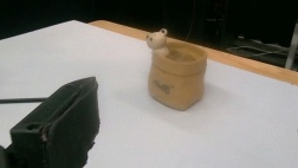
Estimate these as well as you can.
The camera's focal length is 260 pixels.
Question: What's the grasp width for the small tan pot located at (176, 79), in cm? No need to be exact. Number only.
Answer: 8

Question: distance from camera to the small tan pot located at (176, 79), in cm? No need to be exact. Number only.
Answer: 34

